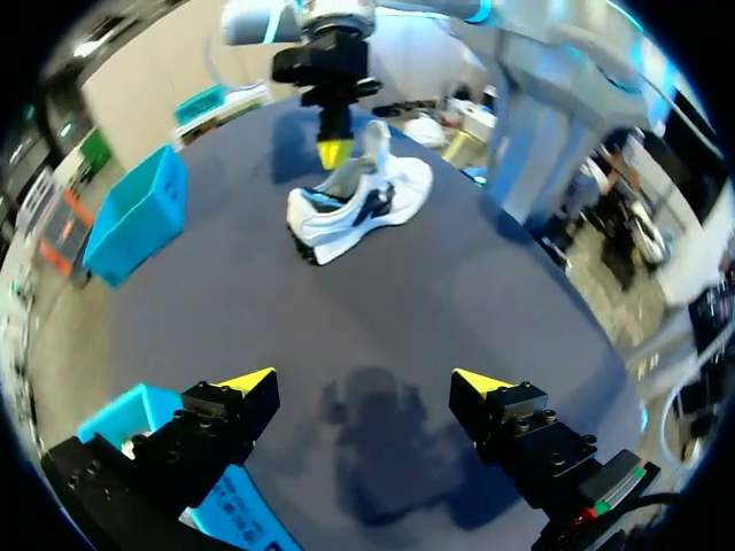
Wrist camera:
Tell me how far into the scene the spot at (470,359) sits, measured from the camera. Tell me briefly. The spot at (470,359) sits 30.6 centimetres from the camera.
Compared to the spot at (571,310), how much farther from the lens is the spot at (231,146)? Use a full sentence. Seen from the camera, the spot at (231,146) lies further off than the spot at (571,310) by about 32.7 centimetres.
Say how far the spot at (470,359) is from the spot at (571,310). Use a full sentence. The spot at (470,359) and the spot at (571,310) sit about 23.5 centimetres from each other.
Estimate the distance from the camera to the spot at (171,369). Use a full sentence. The z-distance from the camera to the spot at (171,369) is 30.8 centimetres.
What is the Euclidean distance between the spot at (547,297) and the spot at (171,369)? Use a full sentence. The distance of the spot at (547,297) from the spot at (171,369) is about 67.6 centimetres.
